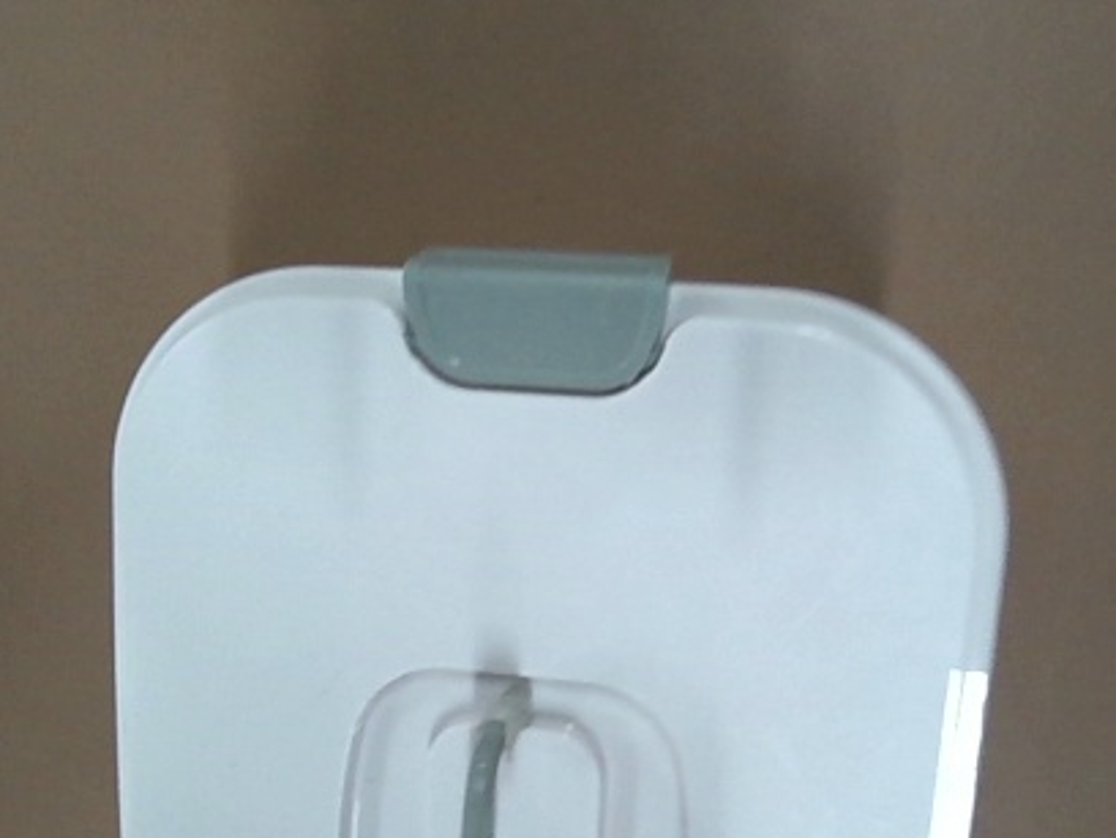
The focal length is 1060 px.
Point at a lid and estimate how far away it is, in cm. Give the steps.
Location: (549, 672)
Edge pixels: (121, 728), (978, 728)
Span in pixels = 978 − 121 = 857 px
Real span ≈ 23.6 cm
Distance from the camera = focal length × real span / span in pixels = 1060 × 23.6 / 857 = 29.2 cm
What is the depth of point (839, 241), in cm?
39.2
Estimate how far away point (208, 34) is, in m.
0.412
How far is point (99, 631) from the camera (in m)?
0.467
